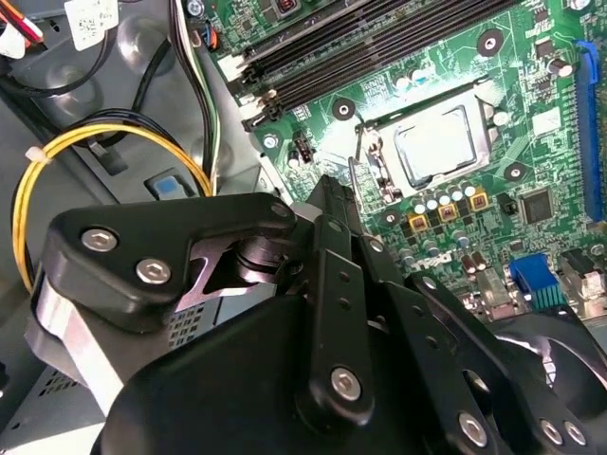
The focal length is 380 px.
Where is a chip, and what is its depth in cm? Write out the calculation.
Location: (536, 203)
Edges: (523, 208), (551, 204)
Size in pixels = sqrt((551 - 523)^2 + (208 - 204)^2) = 28 px
Actual size: about 1.6 cm
Distance = focal length * actual size / size in pixels = 380 * 1.6 / 28 = 21.7 cm
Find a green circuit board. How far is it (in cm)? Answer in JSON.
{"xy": [534, 158], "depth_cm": 21.1}
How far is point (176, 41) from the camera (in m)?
0.18
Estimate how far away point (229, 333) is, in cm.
7.2
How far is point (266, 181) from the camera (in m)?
0.23
